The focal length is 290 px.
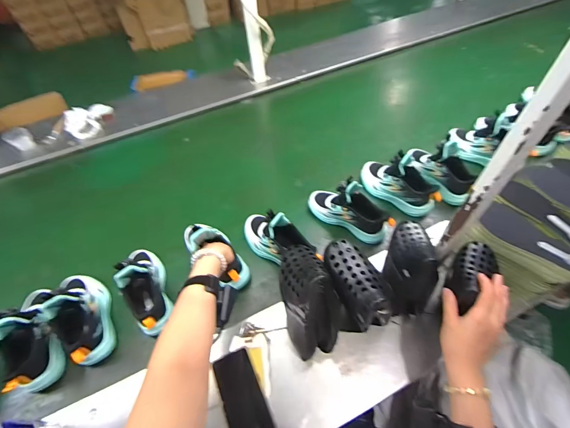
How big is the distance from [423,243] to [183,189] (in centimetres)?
76.3

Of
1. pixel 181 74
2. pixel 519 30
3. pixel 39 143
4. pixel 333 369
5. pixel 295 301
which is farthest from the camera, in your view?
pixel 181 74

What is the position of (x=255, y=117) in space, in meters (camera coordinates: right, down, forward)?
(-0.109, -0.359, 1.095)

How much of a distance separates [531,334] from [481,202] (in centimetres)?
106.0

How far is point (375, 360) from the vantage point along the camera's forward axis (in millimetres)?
548

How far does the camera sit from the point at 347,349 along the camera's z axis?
561mm

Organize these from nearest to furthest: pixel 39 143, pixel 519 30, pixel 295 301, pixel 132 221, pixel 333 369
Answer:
pixel 295 301
pixel 333 369
pixel 132 221
pixel 39 143
pixel 519 30

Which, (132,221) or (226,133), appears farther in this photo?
(226,133)

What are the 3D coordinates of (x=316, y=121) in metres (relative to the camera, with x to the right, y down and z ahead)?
(0.111, -0.327, 1.047)

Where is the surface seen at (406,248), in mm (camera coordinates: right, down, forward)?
(222, 63, 537)

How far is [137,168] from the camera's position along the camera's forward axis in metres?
0.915

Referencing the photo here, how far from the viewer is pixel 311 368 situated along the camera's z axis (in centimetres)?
54.7

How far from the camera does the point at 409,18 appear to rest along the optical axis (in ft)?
5.166

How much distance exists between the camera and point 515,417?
580 mm

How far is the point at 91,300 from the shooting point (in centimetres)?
61.3

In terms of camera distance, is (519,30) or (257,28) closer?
(257,28)

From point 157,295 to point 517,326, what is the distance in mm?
1353

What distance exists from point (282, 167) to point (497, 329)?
813mm

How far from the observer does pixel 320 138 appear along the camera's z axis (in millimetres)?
1056

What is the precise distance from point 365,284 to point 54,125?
1.142 metres

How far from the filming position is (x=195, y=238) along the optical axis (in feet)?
1.992

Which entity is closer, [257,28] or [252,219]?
[252,219]

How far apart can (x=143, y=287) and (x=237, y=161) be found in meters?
0.585
